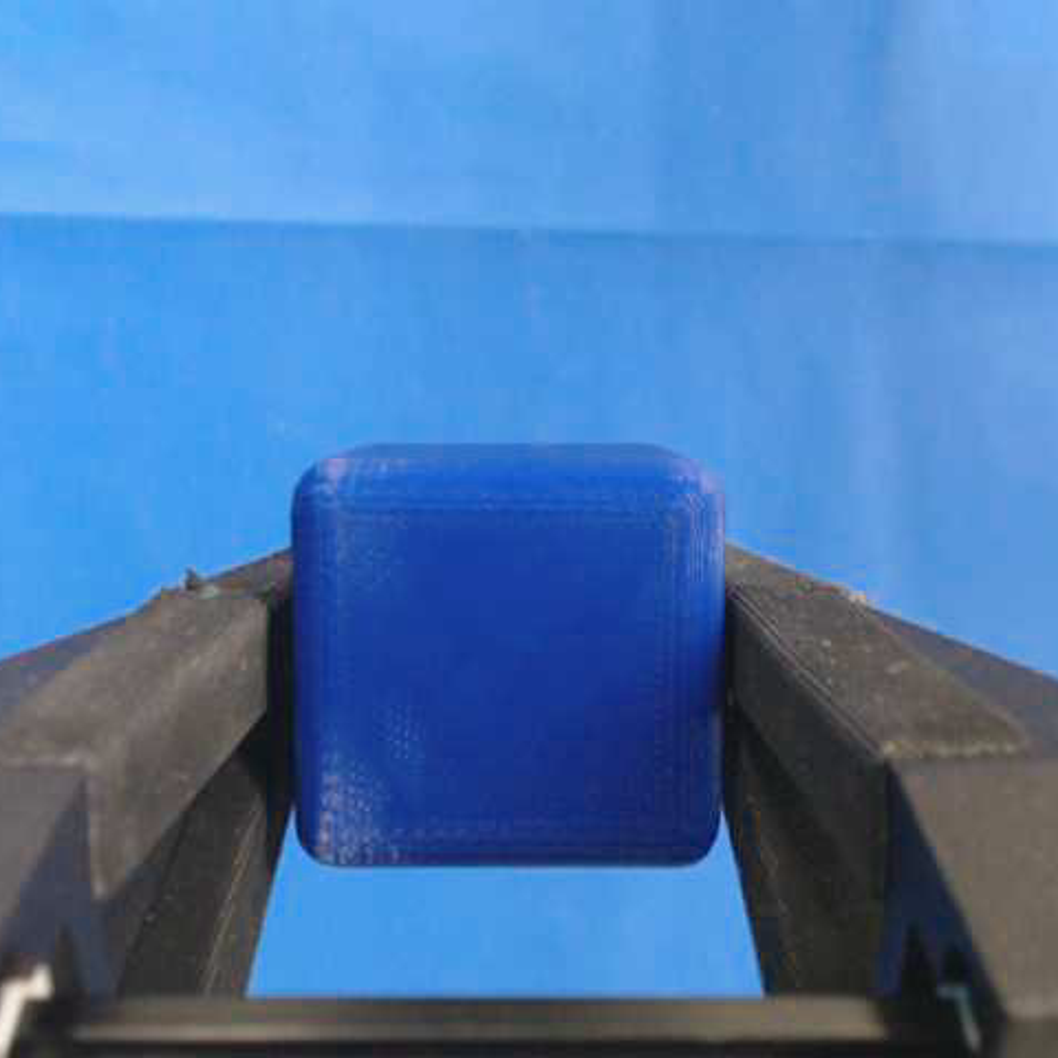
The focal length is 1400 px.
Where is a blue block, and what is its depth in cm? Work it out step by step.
Location: (508, 653)
Endpoints: (292, 655), (724, 655)
Apparent size = 724 - 292 = 432 px
True size ≈ 4.1 cm
Depth = focal length × true size / apparent size = 1400 × 4.1 / 432 = 13.3 cm
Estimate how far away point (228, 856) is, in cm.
13.3
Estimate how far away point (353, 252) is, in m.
0.345
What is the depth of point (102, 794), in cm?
9.7
